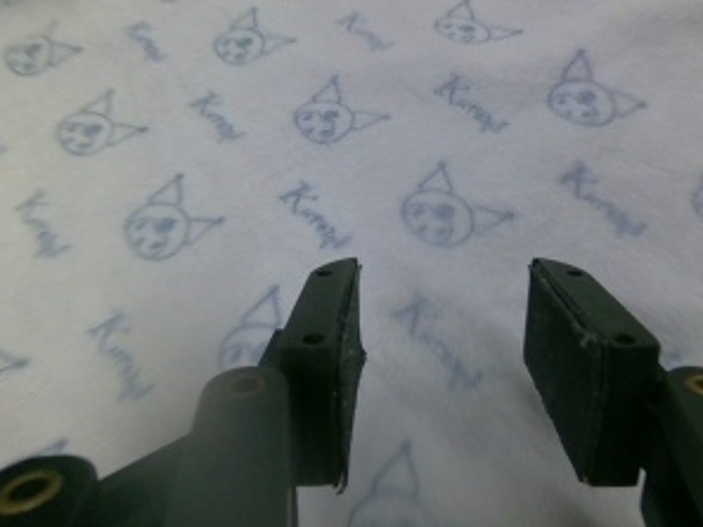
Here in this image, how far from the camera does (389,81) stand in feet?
0.703

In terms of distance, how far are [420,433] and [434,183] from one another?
8.8 cm

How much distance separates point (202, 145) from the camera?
21.3 cm

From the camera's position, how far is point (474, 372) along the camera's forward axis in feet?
0.480

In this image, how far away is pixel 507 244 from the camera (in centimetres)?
16.7

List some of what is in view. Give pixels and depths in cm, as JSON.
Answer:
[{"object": "printed cloth", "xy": [372, 128], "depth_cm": 20.2}]

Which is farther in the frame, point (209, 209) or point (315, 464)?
point (209, 209)

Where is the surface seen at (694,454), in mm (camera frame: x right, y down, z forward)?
(41, 23, 57)

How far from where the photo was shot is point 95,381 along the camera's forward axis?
16.7 centimetres

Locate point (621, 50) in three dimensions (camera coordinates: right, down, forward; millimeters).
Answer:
(110, -87, 200)

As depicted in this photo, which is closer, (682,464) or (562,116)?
(682,464)

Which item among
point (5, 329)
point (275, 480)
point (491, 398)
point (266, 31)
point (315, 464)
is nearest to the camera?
point (275, 480)

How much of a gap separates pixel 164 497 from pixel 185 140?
175 millimetres

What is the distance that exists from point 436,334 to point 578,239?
58 millimetres

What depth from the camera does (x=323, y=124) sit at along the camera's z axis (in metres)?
0.208

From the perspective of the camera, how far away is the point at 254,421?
66 mm

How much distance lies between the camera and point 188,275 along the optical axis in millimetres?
182

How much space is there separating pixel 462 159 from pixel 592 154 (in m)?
0.047
